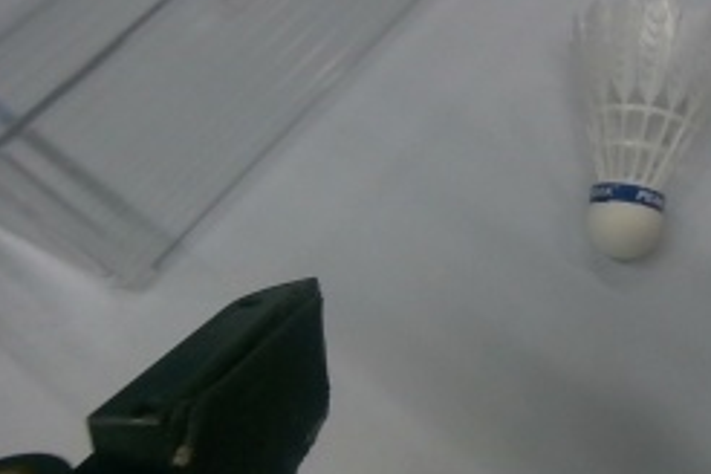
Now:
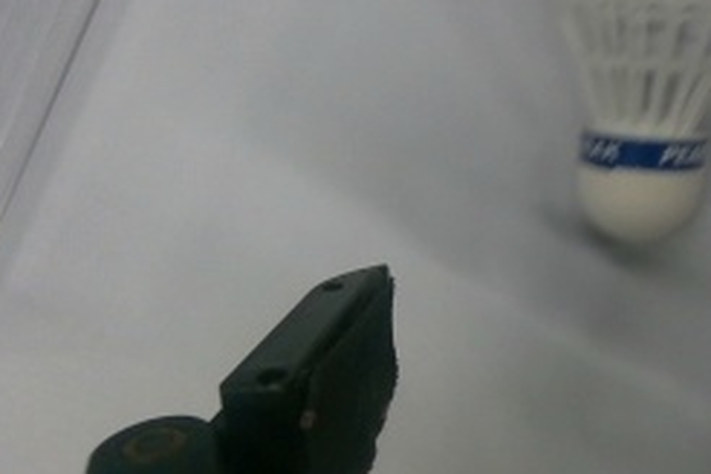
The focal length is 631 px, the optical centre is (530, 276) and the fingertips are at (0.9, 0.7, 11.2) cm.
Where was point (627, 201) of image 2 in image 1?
[616, 220]
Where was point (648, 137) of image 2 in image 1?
[631, 183]
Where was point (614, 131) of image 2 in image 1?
[610, 181]
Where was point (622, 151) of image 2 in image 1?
[614, 191]
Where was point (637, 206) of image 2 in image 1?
[622, 225]
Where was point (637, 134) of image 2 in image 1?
[624, 182]
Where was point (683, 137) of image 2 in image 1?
[651, 188]
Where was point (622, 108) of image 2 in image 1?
[616, 170]
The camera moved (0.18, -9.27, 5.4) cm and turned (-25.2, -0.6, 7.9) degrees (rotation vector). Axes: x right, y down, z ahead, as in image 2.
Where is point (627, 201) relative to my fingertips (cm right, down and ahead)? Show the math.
In image 1: (616, 220)
Lens distortion: small
With the camera's turn undone = (616, 220) rotated by (25.2, 0.6, -7.9) degrees = (606, -106)
Shift in y = -106 - 201 = -307 px
Pixels from centre = -106 - 276 = -382 px
Depth = (focal length × move down - pixels from centre × move ahead) / shift = (631 × (-9.27) - (-382) × 5.4) / (-307) = (-5849.37 - (-2062.8)) / (-307) = -3786.57 / (-307) = 12.3 cm
Right of the camera = (x - centre x) × depth / focal length = (627 - 530) × 12.3 / 631 = 1.9 cm
Down from the camera = (y - centre y) × depth / focal length = (201 - 276) × 12.3 / 631 = -1.5 cm
Offset = (right, down, depth) - fingertips = (1.9, -1.5, 12.3) - (0.9, 0.7, 11.2) = (1.0, -2.2, 1.1) cm
Is that point where the fingertips would close? no
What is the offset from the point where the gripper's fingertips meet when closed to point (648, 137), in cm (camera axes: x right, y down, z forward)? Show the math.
In image 1: (631, 183)
Lens distortion: small
With the camera's turn undone = (631, 183) rotated by (25.2, 0.6, -7.9) degrees = (620, -160)
Shift in y = -160 - 137 = -297 px
Pixels from centre = -160 - 276 = -436 px
Depth = (focal length × move down - pixels from centre × move ahead) / shift = (631 × (-9.27) - (-436) × 5.4) / (-297) = (-5849.37 - (-2354.4)) / (-297) = -3494.97 / (-297) = 11.8 cm
Right of the camera = (x - centre x) × depth / focal length = (648 - 530) × 11.8 / 631 = 2.2 cm
Down from the camera = (y - centre y) × depth / focal length = (137 - 276) × 11.8 / 631 = -2.6 cm
Offset = (right, down, depth) - fingertips = (2.2, -2.6, 11.8) - (0.9, 0.7, 11.2) = (1.3, -3.3, 0.6) cm
Is that point where the fingertips would close? no
